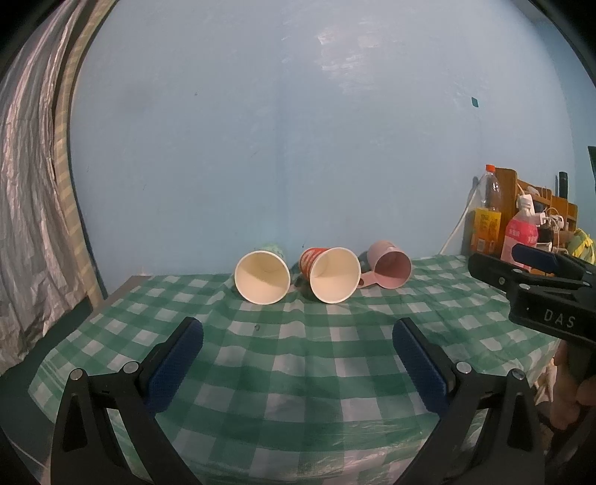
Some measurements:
Taking 30in as the threshold, is the spot at pixel (443, 271) beyond it from the camera?
no

what is distance of the spot at pixel (188, 360) to the camera
Answer in inches.
~3in

Find the distance between the spot at pixel (342, 181) and the camera. Answer in inches.
~18in

the depth at the spot at pixel (450, 268)? Answer in inches.
~18in

How far into the scene is the spot at pixel (326, 122), counting from the camera? Answer in inches.
~16in

What depth would a depth sensor at the camera report for the spot at pixel (326, 125)? Answer in inches.
~16in

Give the 3D distance separating the spot at pixel (342, 181) and the spot at pixel (188, 360). Answer in inches.
~18in

